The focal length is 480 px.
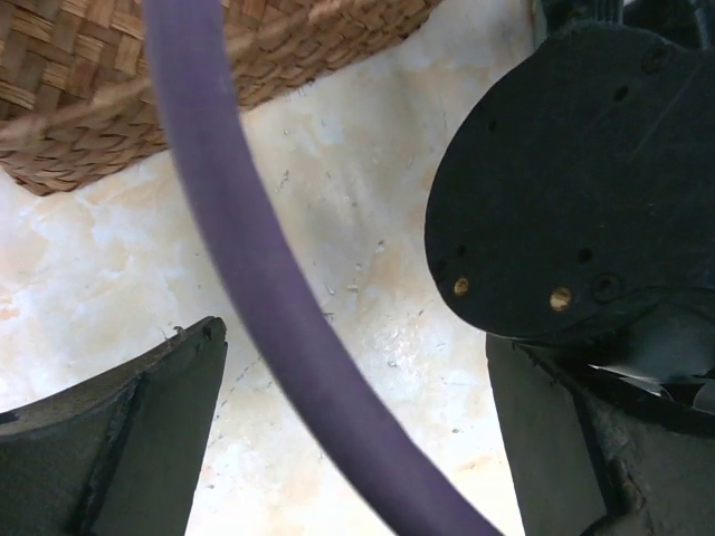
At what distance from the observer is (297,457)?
21.4cm

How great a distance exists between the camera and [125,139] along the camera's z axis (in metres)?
0.147

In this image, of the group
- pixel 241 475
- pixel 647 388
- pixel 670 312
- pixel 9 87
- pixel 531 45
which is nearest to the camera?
pixel 670 312

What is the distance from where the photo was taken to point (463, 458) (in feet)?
0.801

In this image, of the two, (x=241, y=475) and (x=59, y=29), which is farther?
(x=241, y=475)

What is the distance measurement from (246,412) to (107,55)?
0.499 feet

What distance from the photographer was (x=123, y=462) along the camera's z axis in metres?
0.084

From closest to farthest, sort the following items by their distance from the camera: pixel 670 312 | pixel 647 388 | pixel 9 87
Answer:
pixel 670 312
pixel 647 388
pixel 9 87

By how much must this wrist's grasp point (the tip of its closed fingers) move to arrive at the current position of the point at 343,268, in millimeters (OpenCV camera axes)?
(-5, -19, 69)

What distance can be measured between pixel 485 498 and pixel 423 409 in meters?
0.063

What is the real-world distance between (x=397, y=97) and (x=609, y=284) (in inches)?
6.85

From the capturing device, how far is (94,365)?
184mm

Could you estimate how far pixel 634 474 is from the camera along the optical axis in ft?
0.232

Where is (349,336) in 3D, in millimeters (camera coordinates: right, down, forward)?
(-4, 31, 221)

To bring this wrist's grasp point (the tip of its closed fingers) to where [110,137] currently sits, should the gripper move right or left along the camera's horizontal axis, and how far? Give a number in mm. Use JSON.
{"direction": "left", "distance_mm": 70}

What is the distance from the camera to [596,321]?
78 millimetres

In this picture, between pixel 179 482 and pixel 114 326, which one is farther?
pixel 114 326

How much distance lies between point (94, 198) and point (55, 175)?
0.030 meters

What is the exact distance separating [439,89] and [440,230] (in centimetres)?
15.2

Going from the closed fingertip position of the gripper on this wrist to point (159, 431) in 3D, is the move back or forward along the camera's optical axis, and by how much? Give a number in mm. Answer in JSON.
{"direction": "back", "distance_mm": 50}

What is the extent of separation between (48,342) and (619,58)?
19.8 centimetres

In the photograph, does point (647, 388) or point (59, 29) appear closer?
point (647, 388)

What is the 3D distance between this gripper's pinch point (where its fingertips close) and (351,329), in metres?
0.072

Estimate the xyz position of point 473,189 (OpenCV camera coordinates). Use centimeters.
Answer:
(2.4, -1.6, 9.9)

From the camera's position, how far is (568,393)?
0.302ft

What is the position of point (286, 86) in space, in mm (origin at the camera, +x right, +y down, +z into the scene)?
(-28, -72, 191)

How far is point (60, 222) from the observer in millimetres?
179
